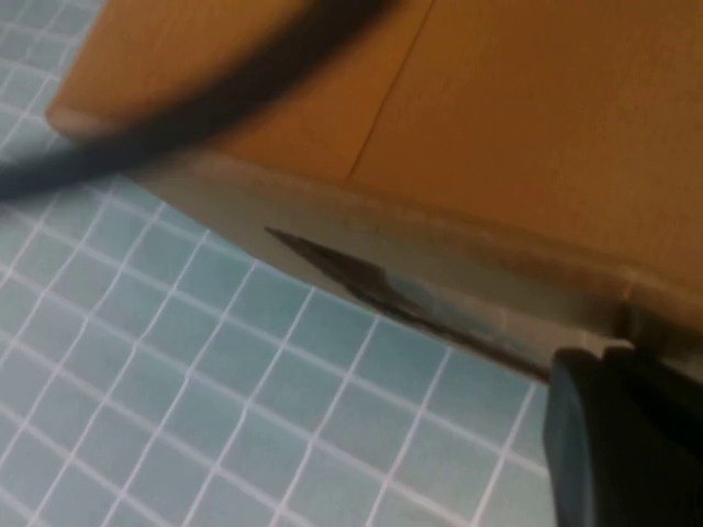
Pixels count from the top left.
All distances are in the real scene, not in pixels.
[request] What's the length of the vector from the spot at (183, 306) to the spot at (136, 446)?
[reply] ~9.5 centimetres
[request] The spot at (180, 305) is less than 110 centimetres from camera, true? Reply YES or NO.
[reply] YES
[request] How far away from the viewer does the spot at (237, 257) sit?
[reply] Depth: 45.9 centimetres.
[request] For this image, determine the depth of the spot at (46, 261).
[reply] The depth is 51.3 centimetres.
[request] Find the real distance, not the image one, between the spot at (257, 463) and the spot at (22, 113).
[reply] About 38.4 centimetres.
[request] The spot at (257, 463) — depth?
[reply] About 39.0 centimetres from the camera.
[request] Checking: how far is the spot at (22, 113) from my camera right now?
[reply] Depth: 57.6 centimetres.
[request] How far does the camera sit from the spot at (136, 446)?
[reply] About 42.0 centimetres.
